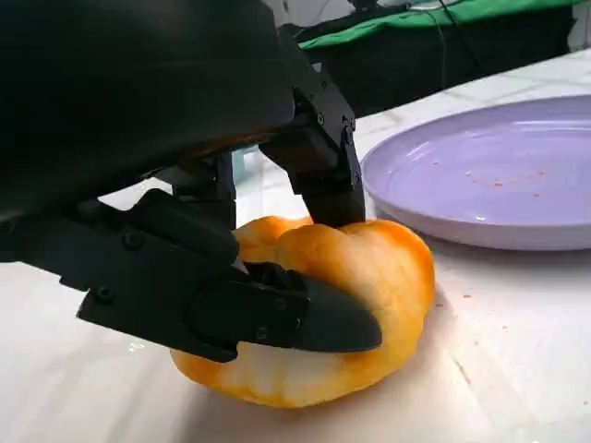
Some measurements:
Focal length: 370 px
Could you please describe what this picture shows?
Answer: A black robotic gripper holds a golden-brown and cream bread-like item above a white surface, with a purple plate nearby and dark and green material in the background.
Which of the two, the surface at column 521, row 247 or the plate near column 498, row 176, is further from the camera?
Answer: The plate near column 498, row 176 is more distant.
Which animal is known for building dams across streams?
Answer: The beaver.
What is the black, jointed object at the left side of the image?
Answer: A robotic gripper.
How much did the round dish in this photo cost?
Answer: The price of the dish cannot be determined from the photo.
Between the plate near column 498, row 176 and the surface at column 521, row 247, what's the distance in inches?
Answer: Close to 3.9 inches.
